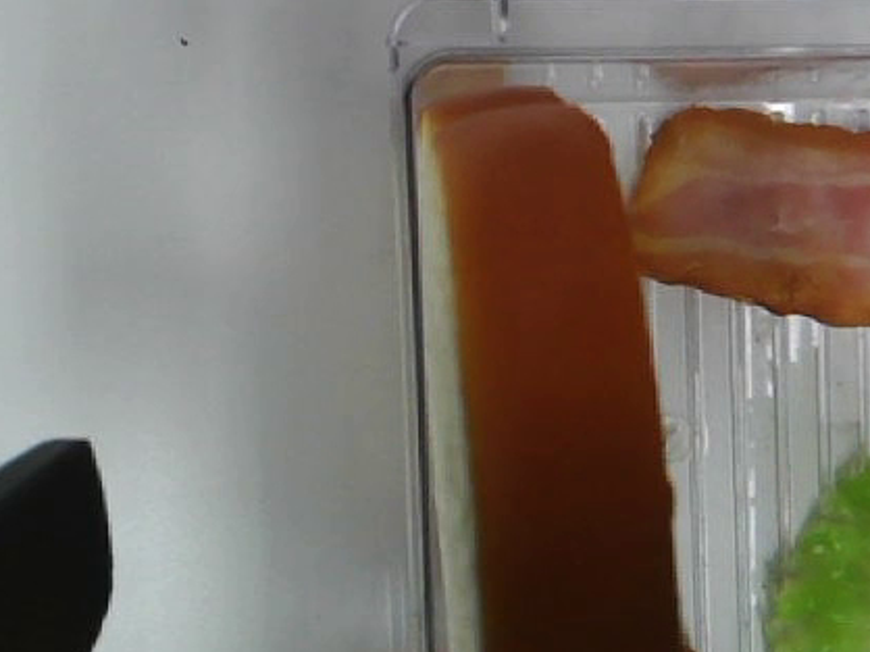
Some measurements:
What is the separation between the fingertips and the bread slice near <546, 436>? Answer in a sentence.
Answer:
The Euclidean distance from the gripper fingertips to the bread slice near <546, 436> is 1.2 inches.
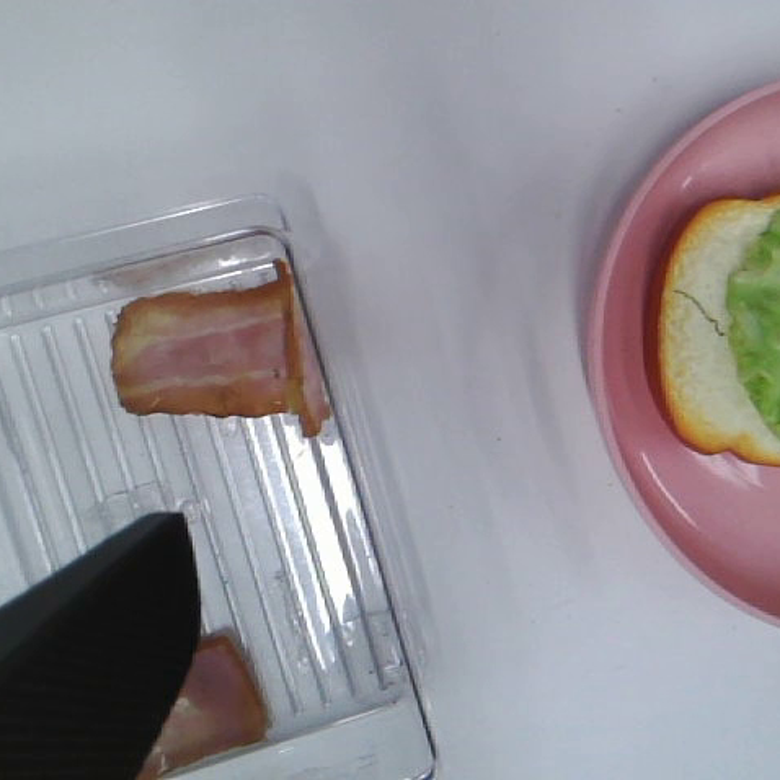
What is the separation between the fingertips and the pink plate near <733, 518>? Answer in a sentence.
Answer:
The Euclidean distance from the gripper fingertips to the pink plate near <733, 518> is 8.6 inches.
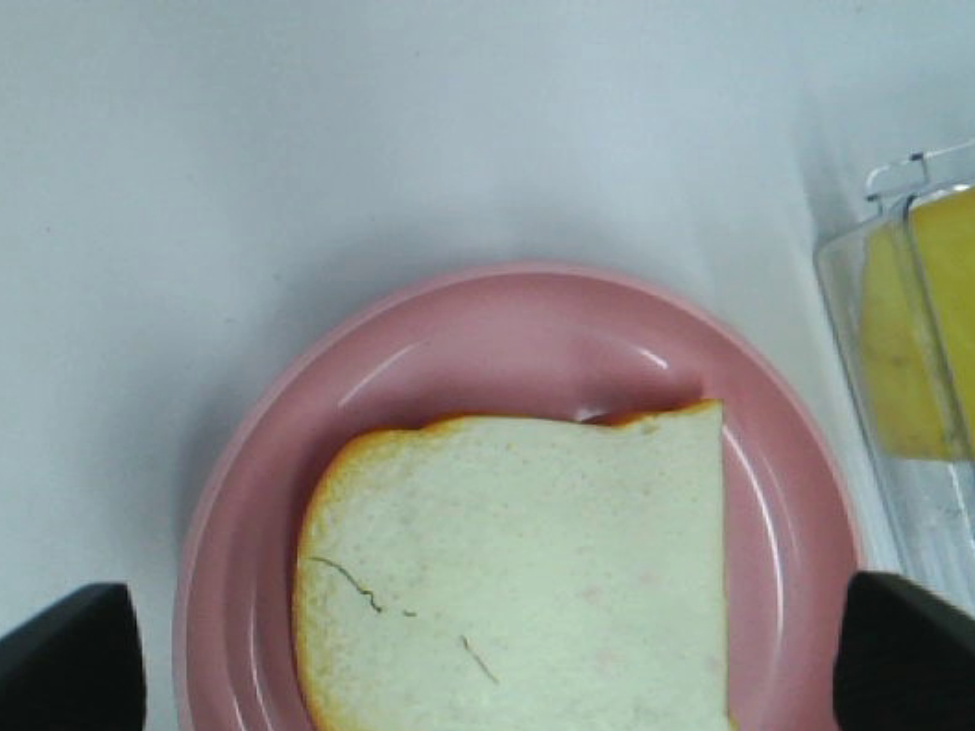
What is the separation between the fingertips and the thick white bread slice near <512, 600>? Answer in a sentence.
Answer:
The Euclidean distance from the gripper fingertips to the thick white bread slice near <512, 600> is 5.7 inches.
